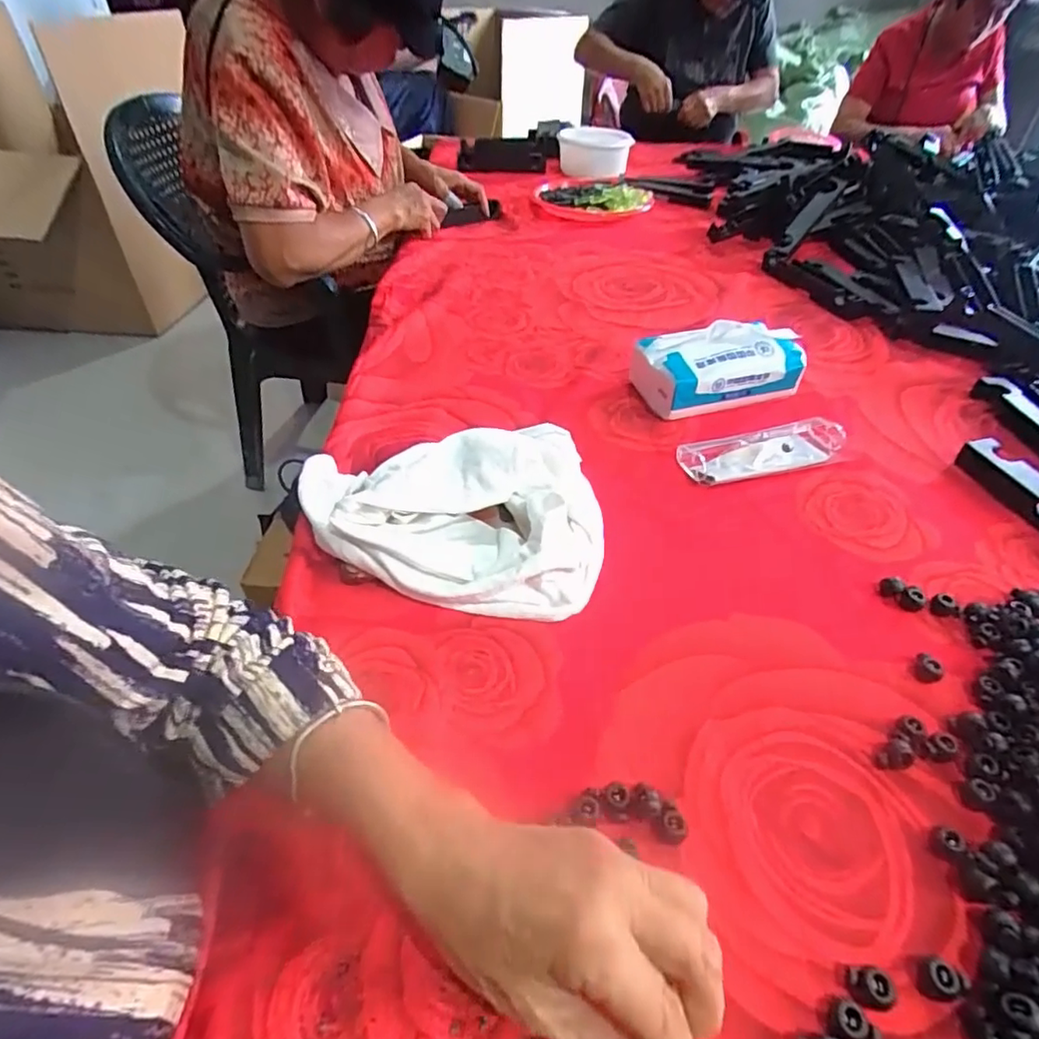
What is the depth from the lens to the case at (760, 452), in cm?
54.5
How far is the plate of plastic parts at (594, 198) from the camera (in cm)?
116.6
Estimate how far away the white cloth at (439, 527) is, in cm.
44.6
